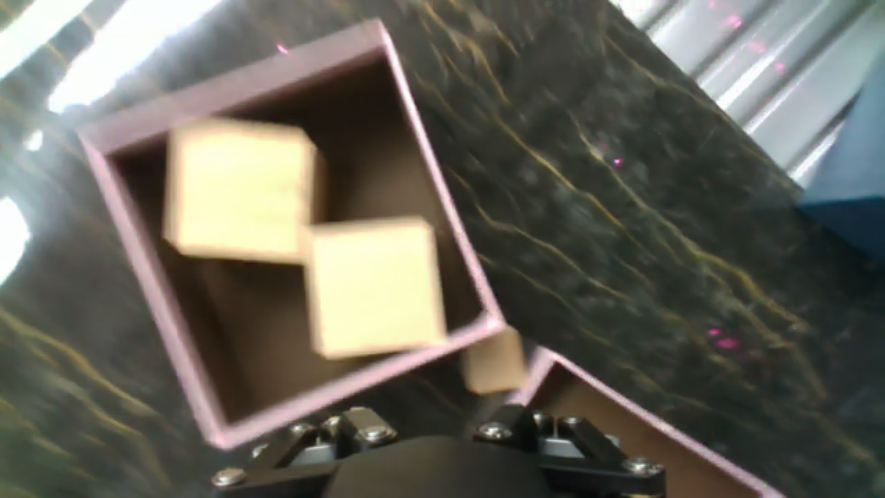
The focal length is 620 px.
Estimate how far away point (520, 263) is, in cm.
36.8
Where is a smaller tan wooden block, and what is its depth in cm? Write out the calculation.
Pixel: (374, 270)
Endpoints: (365, 222), (381, 351)
Size in pixels = sqrt((381 - 365)^2 + (351 - 222)^2) = 130 px
Real size: about 6.3 cm
Depth = focal length * real size / size in pixels = 620 * 6.3 / 130 = 30.0 cm
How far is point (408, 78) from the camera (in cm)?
36.4
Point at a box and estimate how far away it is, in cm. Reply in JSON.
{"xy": [329, 89], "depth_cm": 33.5}
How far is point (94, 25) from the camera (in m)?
0.352
